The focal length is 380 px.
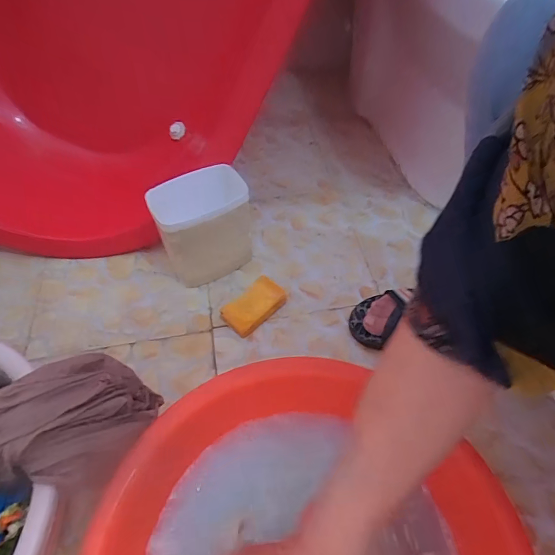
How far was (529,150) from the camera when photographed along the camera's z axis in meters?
0.20

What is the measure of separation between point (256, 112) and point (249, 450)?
713mm

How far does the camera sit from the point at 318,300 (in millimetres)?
668

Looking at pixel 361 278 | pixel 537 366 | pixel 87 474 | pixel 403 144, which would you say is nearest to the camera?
pixel 537 366

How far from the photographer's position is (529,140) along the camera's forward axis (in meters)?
0.20

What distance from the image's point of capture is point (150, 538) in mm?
420

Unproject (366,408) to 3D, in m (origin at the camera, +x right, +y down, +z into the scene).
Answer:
(0.068, 0.100, 0.293)

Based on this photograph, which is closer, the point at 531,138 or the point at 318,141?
the point at 531,138

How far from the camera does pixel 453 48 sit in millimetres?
904

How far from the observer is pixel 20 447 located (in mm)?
353

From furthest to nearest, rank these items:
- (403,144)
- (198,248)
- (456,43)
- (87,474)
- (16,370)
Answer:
1. (403,144)
2. (456,43)
3. (198,248)
4. (16,370)
5. (87,474)

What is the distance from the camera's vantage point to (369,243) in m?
0.74

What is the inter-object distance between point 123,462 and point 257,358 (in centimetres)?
24.9

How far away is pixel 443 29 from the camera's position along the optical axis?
852 mm

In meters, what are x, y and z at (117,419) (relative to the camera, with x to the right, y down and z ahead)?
(-0.167, 0.148, 0.399)

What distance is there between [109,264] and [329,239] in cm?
41.7

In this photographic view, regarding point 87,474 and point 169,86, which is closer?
point 87,474

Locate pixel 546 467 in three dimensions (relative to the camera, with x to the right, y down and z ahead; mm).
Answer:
(360, 255, 513)

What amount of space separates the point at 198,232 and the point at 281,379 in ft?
0.86

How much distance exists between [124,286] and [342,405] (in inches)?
17.12

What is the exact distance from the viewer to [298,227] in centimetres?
76.2

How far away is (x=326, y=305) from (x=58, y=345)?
0.45 m

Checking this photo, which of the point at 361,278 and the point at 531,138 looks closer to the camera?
the point at 531,138
